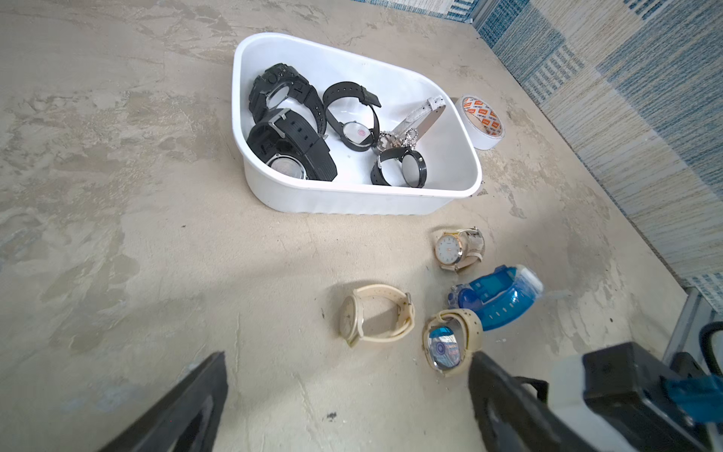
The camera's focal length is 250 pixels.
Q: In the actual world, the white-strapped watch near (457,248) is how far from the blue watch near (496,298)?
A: Approx. 6.0 cm
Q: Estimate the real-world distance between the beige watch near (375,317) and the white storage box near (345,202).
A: Approx. 9.8 cm
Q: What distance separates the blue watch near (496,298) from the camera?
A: Approx. 20.9 cm
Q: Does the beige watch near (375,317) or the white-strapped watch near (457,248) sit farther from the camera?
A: The white-strapped watch
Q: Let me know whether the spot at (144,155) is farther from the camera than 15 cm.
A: Yes
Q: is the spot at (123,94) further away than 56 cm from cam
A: No
